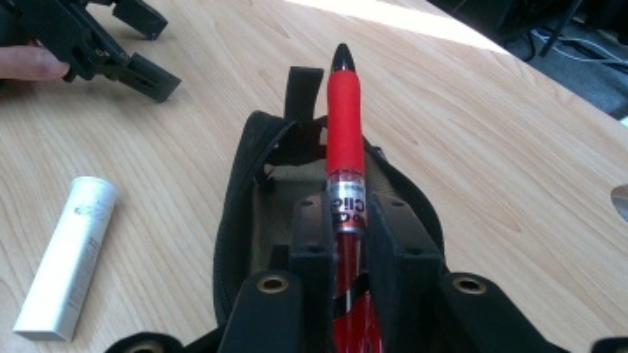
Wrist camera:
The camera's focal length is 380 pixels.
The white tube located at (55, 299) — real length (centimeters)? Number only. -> 8.9
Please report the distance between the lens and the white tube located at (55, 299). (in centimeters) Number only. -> 18.2
